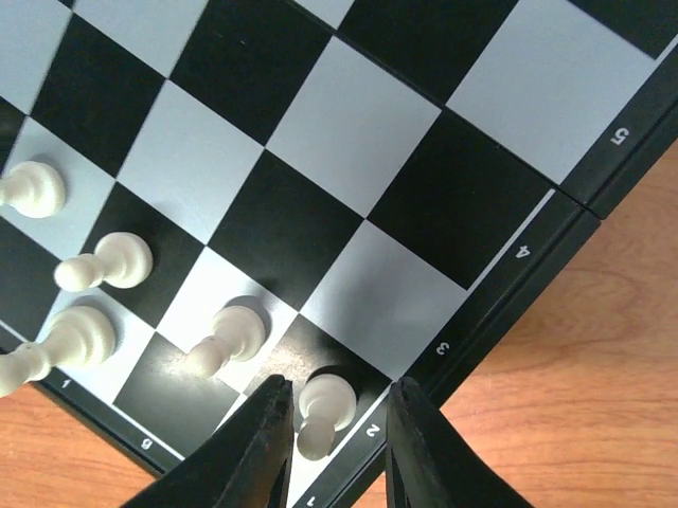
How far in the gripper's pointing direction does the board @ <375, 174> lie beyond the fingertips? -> 31 millimeters
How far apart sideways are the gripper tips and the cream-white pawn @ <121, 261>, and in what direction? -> 60 millimeters left
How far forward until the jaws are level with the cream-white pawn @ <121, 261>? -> 26 millimeters
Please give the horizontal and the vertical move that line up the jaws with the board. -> 7 millimeters right; 43 millimeters up
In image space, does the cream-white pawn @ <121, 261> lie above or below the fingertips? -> above
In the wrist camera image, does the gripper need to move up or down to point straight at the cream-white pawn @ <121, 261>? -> up
